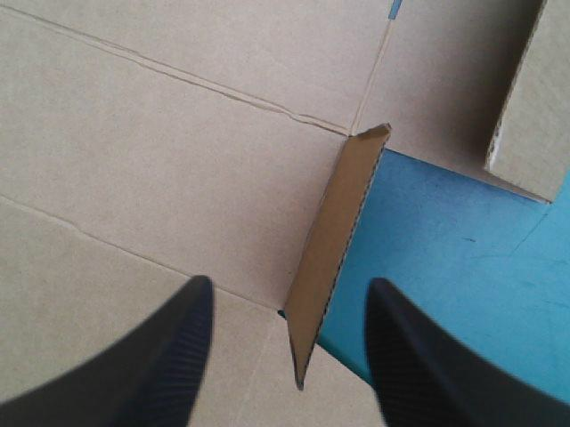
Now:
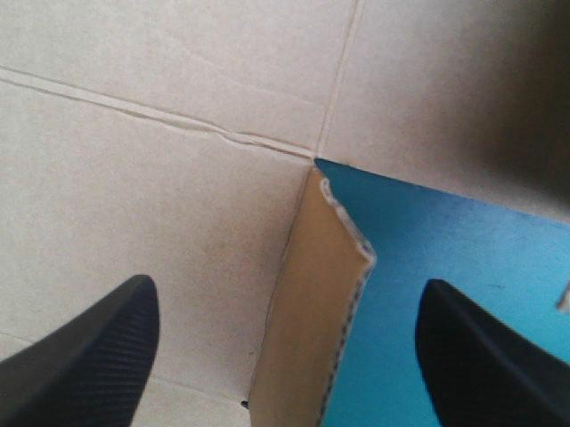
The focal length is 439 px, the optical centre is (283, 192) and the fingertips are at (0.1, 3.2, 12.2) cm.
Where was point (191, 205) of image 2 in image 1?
[260, 161]
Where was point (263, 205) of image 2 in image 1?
[310, 165]
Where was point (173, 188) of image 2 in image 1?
[250, 148]
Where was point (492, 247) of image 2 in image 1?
[467, 210]
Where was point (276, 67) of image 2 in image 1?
[329, 73]
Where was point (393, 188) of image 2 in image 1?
[400, 160]
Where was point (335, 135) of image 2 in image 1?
[364, 121]
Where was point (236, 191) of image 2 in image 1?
[293, 154]
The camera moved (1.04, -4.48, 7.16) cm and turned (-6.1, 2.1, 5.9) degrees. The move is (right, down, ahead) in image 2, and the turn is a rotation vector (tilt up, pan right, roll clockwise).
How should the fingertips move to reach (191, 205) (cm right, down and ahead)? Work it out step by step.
In image 1: (260, 161)
Lens distortion: small
Corrected for the turn = (260, 161) rotated by (6.1, -2.1, -5.9) degrees = (238, 117)
Parallax in y = 117 - 205 = -88 px
Pixels from centre = 117 - 192 = -75 px
Depth = (focal length * move down - pixels from centre * move ahead) / parallax = (439 * (-4.48) - (-75) * 7.16) / (-88) = (-1966.72 - (-537)) / (-88) = -1429.72 / (-88) = 16.2 cm
Right of the camera = (x - centre x) * depth / focal length = (191 - 283) * 16.2 / 439 = -3.4 cm
Down from the camera = (y - centre y) * depth / focal length = (205 - 192) * 16.2 / 439 = 0.5 cm
Offset = (right, down, depth) - fingertips = (-3.4, 0.5, 16.2) - (0.1, 3.2, 12.2) = (-3.5, -2.7, 4.0) cm
Between the fingers? no
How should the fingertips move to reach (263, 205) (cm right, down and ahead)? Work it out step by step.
In image 1: (310, 165)
Lens distortion: small
Corrected for the turn = (310, 165) rotated by (6.1, -2.1, -5.9) degrees = (289, 116)
Parallax in y = 116 - 205 = -89 px
Pixels from centre = 116 - 192 = -76 px
Depth = (focal length * move down - pixels from centre * move ahead) / parallax = (439 * (-4.48) - (-76) * 7.16) / (-89) = (-1966.72 - (-544.16)) / (-89) = -1422.56 / (-89) = 16.0 cm
Right of the camera = (x - centre x) * depth / focal length = (263 - 283) * 16.0 / 439 = -0.7 cm
Down from the camera = (y - centre y) * depth / focal length = (205 - 192) * 16.0 / 439 = 0.5 cm
Offset = (right, down, depth) - fingertips = (-0.7, 0.5, 16.0) - (0.1, 3.2, 12.2) = (-0.8, -2.7, 3.8) cm
Between the fingers? no
